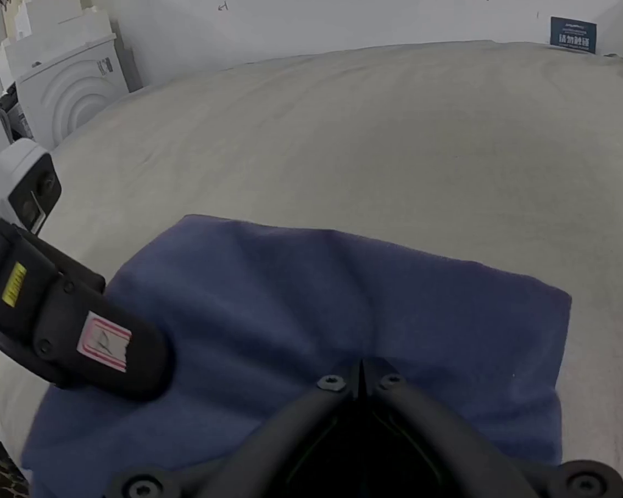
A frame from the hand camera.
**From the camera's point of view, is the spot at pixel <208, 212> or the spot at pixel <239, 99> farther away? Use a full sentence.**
Checking the spot at pixel <239, 99> against the spot at pixel <208, 212>, the farther from the camera turns out to be the spot at pixel <239, 99>.

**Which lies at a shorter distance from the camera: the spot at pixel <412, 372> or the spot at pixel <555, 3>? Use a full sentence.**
Comparing the spot at pixel <412, 372> with the spot at pixel <555, 3>, the nearer to the camera is the spot at pixel <412, 372>.

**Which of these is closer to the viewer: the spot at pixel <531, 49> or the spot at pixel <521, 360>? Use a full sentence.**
Comparing the spot at pixel <531, 49> with the spot at pixel <521, 360>, the nearer to the camera is the spot at pixel <521, 360>.

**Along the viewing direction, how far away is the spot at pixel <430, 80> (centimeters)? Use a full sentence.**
The distance between the lens and the spot at pixel <430, 80> is 40.4 centimeters.

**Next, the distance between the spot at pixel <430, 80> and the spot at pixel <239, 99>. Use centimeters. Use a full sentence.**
The segment joining the spot at pixel <430, 80> and the spot at pixel <239, 99> has a length of 33.2 centimeters.

